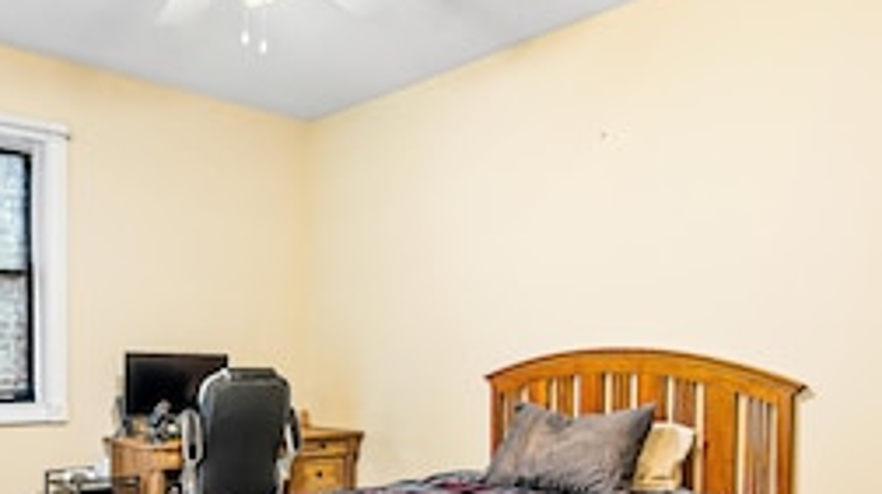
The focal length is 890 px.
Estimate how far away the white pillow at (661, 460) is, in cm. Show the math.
Opposite edges: (672, 420), (647, 491)
Physical size: about 28.8 cm
Size in the image = sqrt((672 - 647)^2 + (491 - 420)^2) = 75 px
Distance from the camera = focal length * physical size / size in the image = 890 * 28.8 / 75 = 341.8 cm
